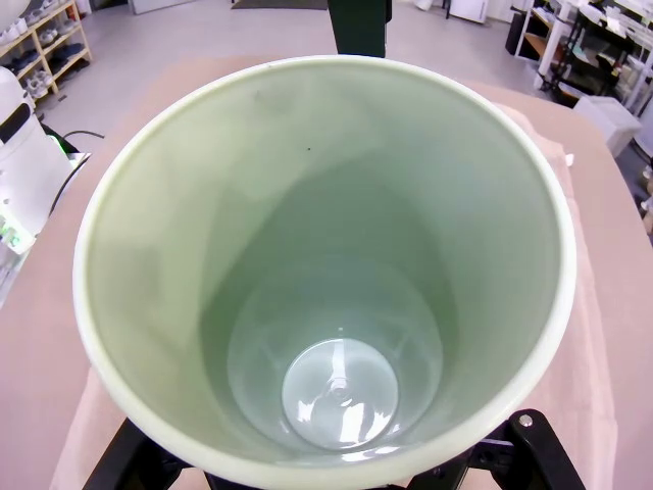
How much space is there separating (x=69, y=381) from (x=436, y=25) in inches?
130.09

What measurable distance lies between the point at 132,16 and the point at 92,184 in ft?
12.972

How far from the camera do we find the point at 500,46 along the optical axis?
246.1 centimetres

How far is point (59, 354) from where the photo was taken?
20.3 centimetres

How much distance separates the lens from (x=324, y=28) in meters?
2.430

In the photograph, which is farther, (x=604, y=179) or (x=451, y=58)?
(x=451, y=58)

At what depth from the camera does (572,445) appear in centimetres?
17.4

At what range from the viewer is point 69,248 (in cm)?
25.3

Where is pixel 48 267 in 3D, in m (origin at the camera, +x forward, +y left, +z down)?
(0.242, 0.234, 0.012)

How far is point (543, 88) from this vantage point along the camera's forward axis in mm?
2093

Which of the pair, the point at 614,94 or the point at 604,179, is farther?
the point at 614,94

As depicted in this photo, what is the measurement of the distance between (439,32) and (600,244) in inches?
114.82

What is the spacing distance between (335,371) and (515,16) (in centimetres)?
313.9

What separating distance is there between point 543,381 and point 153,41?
322.6cm

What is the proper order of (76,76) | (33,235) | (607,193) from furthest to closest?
(76,76)
(33,235)
(607,193)

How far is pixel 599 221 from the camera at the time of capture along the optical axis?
282mm

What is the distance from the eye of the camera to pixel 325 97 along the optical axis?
0.345ft

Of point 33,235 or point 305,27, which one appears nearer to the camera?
point 33,235

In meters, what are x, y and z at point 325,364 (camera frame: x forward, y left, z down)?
(0.169, 0.003, 0.052)

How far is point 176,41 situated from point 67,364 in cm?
292.9

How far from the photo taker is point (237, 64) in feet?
1.354

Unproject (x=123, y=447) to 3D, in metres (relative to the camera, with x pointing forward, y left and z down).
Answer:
(0.071, 0.051, 0.047)

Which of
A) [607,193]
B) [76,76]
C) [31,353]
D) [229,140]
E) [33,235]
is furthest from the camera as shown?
[76,76]
